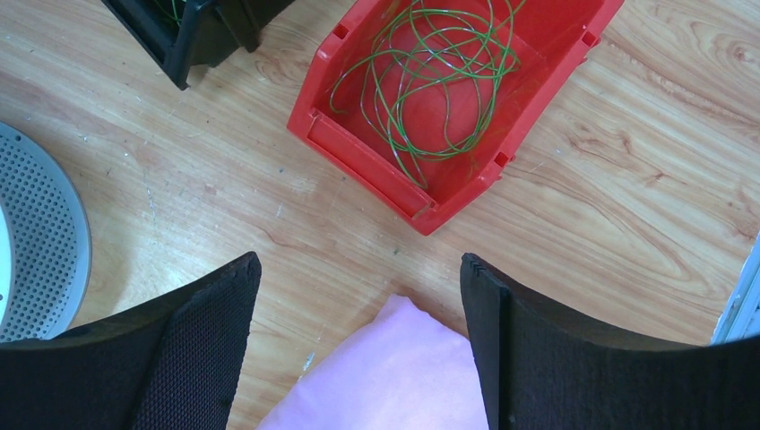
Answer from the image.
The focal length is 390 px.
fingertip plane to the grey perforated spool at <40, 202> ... 9.1 cm
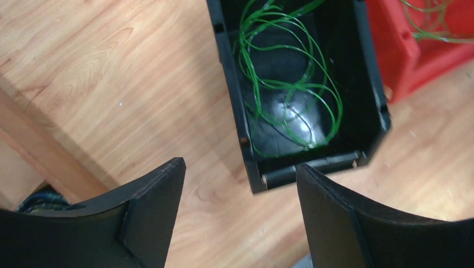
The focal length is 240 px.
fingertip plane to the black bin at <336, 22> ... 13.5 cm
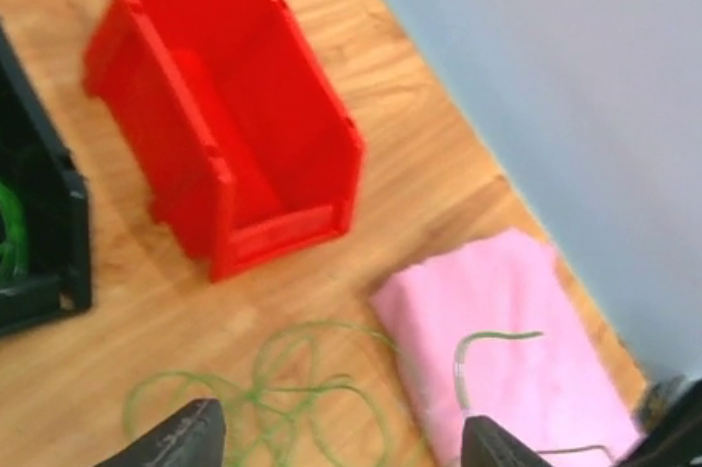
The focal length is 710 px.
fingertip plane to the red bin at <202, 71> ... 37.8 cm
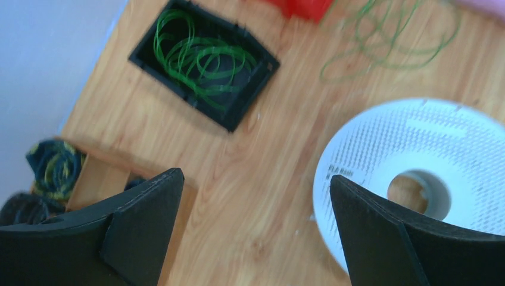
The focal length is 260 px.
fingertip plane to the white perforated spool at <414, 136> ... 9.2 cm
